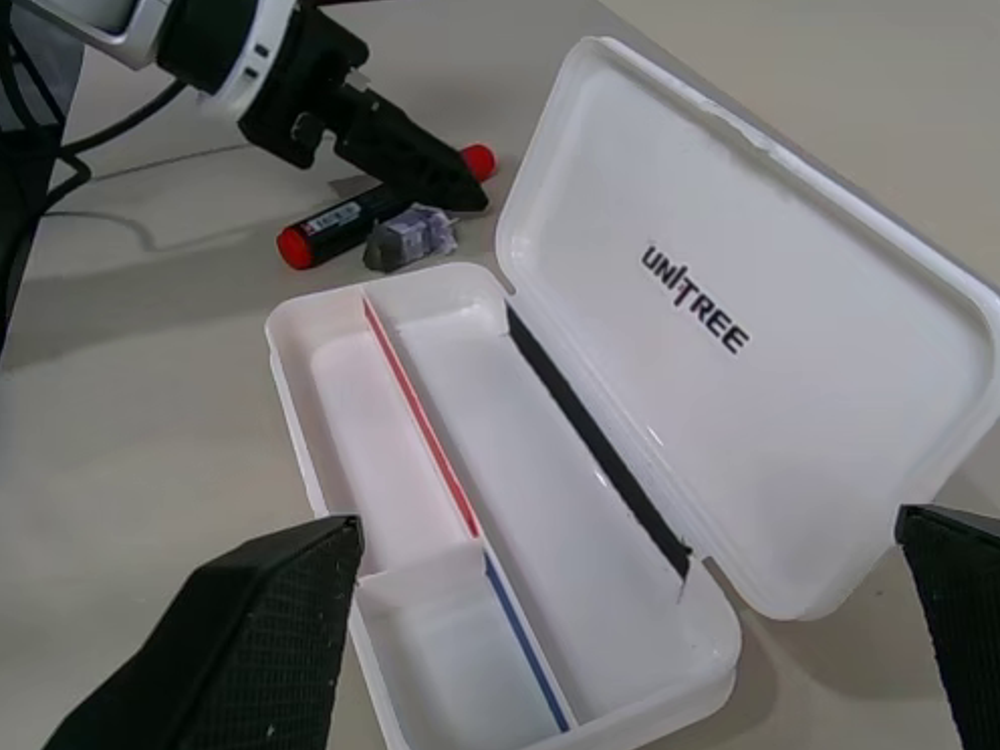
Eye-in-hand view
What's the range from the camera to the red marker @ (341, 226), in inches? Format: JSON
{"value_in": 13.4}
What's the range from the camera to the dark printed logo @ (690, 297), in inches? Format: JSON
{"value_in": 8.8}
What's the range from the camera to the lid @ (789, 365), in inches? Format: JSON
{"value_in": 7.6}
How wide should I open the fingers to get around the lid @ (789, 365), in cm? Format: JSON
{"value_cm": 8.9}
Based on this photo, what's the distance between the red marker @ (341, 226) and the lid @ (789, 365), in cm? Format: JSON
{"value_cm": 22.5}
